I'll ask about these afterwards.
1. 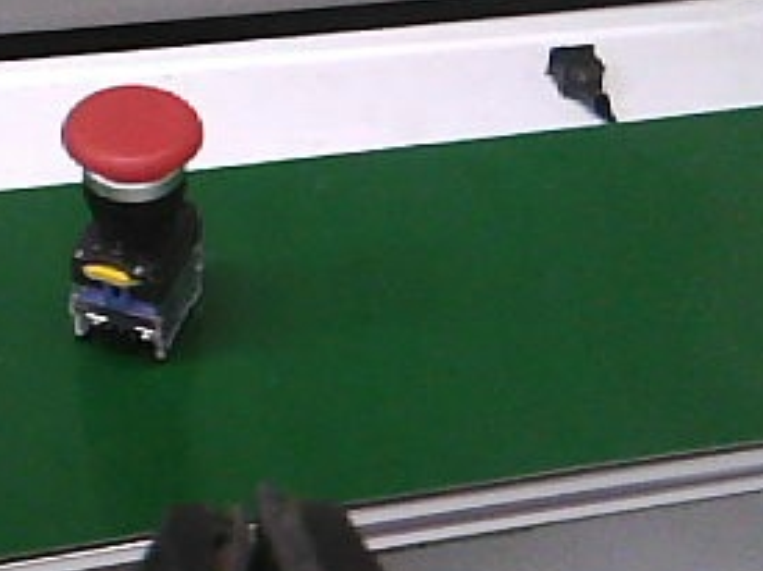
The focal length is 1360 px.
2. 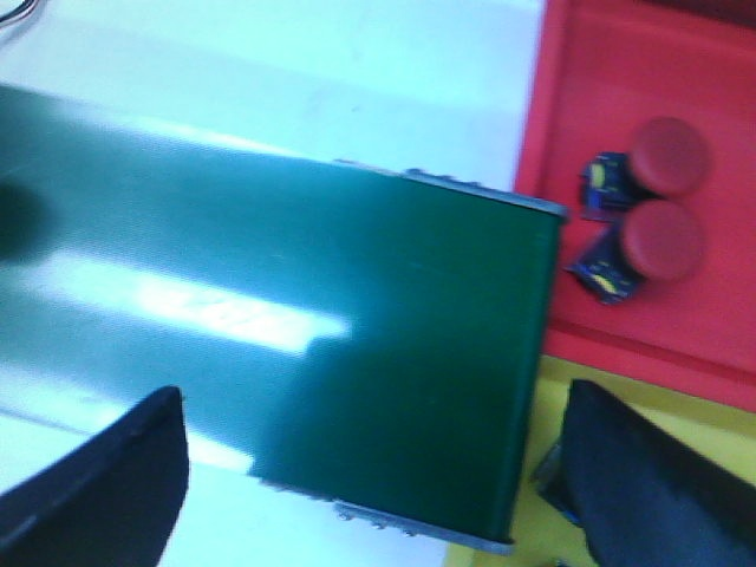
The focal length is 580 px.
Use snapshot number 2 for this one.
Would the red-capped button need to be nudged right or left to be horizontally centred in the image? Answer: Left.
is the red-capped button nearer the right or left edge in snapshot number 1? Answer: Left.
